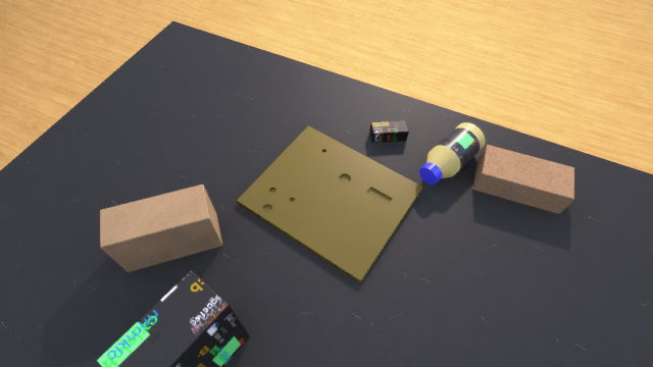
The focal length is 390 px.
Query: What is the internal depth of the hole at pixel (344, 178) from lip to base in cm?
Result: 0.4
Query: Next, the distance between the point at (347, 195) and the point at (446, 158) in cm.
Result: 14.9
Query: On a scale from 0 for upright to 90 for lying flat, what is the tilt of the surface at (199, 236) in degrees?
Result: 0
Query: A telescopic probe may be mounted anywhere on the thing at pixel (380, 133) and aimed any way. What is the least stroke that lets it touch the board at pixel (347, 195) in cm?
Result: 3.4
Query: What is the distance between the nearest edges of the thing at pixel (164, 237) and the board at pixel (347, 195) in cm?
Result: 3.2
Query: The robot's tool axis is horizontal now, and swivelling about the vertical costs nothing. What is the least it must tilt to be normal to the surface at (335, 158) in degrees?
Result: 90
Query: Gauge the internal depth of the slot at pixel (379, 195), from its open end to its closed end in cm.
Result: 0.3
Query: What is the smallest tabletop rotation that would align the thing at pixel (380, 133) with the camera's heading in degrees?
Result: 84
